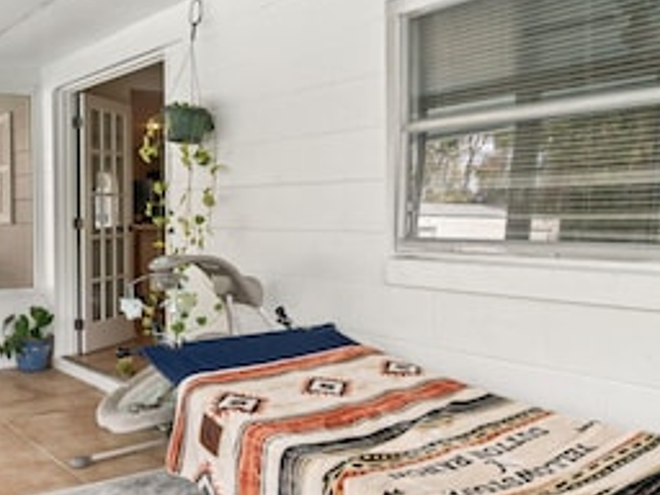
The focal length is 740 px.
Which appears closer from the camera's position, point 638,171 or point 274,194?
point 638,171

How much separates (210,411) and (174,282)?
4.10ft

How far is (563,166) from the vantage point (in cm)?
254

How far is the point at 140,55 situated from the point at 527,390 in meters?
2.87

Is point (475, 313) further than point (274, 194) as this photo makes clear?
No

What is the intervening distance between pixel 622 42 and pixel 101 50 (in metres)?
3.29

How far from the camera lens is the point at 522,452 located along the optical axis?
6.84 feet

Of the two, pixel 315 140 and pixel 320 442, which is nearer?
pixel 320 442

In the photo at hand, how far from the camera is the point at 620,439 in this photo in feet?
7.14

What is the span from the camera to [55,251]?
528cm

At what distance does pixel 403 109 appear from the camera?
290 centimetres

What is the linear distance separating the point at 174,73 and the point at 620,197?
2399 mm

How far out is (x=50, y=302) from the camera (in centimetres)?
543

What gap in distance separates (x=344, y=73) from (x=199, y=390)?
143 centimetres

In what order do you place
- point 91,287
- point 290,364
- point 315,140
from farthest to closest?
point 91,287 → point 315,140 → point 290,364

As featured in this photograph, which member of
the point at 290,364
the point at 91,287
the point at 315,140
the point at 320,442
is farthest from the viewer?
the point at 91,287

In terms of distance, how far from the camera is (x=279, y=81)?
332cm

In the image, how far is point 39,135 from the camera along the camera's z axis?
539cm

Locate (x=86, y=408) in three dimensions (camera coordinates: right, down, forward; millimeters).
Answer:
(-1490, 987, 4313)

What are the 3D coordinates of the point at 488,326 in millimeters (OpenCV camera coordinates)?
(484, 255, 2621)

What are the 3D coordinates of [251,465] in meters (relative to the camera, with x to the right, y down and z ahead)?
(-0.23, 0.61, 2.08)

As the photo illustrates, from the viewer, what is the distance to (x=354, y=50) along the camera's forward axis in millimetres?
2994

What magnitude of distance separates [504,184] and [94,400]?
298 cm
